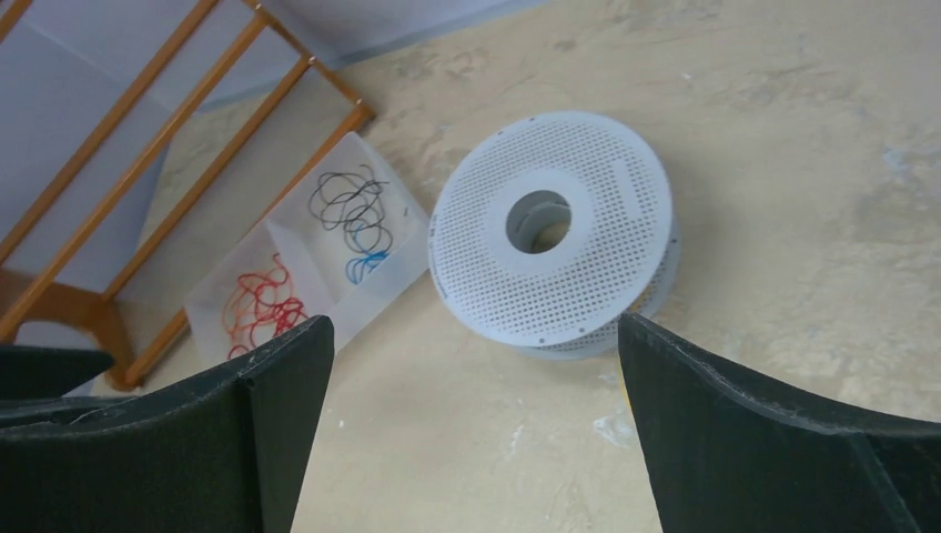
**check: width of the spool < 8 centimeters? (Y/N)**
N

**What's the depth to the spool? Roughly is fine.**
35 centimeters

